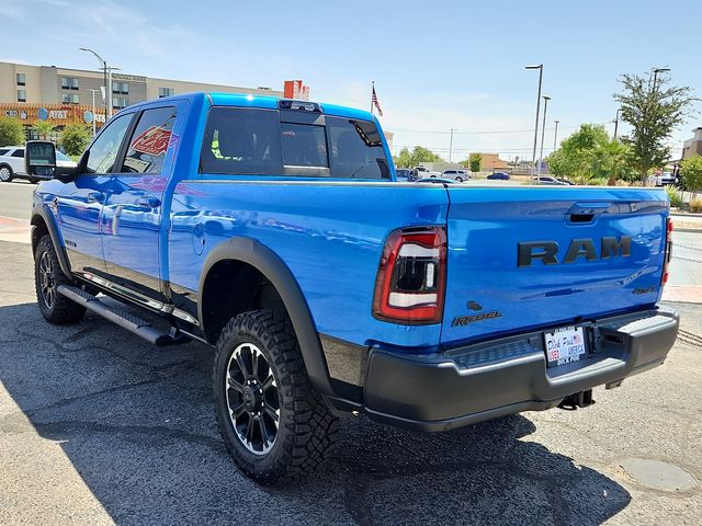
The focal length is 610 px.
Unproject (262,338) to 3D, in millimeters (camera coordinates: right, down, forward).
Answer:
(-422, 359, 2908)

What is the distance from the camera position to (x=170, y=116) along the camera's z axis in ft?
13.4

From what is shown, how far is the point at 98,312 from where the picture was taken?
4.59m

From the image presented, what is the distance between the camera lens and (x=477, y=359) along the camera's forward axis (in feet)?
8.00

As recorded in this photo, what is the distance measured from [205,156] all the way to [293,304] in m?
1.58

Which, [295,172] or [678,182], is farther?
[678,182]

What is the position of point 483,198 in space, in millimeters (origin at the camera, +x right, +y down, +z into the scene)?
(525, -255, 2416)

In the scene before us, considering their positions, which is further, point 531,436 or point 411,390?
point 531,436

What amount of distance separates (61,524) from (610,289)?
9.20 feet

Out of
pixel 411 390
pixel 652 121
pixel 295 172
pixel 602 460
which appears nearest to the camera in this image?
pixel 411 390

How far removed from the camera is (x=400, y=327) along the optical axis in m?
2.34

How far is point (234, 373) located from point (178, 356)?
1982 millimetres

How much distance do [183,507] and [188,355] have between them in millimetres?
2353

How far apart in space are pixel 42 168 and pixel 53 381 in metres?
1.97

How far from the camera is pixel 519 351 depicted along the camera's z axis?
259 cm

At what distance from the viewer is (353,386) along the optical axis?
2.53 meters

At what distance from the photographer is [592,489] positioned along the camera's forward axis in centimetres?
313

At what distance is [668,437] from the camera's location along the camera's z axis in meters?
3.79

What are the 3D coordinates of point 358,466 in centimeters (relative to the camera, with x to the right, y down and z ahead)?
(4, 110, 329)

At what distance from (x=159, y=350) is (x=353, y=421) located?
211cm

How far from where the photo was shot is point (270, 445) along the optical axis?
300 cm

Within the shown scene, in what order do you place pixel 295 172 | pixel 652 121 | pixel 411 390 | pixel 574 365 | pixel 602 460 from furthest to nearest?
pixel 652 121 > pixel 295 172 > pixel 602 460 > pixel 574 365 > pixel 411 390

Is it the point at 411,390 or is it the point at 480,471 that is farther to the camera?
the point at 480,471
